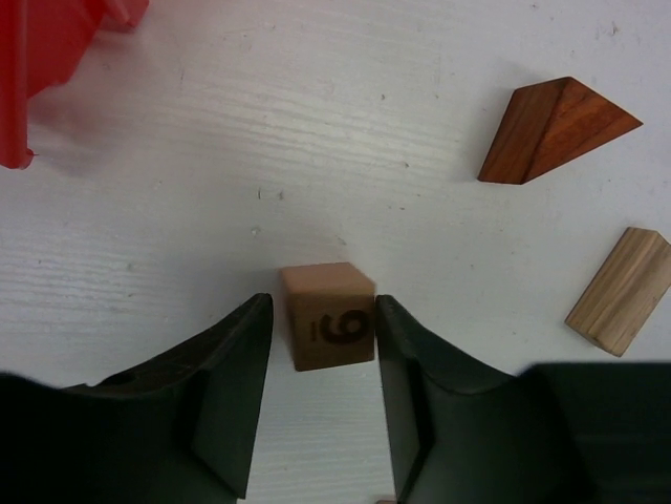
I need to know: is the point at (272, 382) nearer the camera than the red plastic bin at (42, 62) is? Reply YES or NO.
NO
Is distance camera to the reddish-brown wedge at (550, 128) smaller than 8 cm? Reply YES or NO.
NO
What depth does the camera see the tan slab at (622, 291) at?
19.7 cm
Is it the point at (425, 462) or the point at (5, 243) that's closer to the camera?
The point at (425, 462)
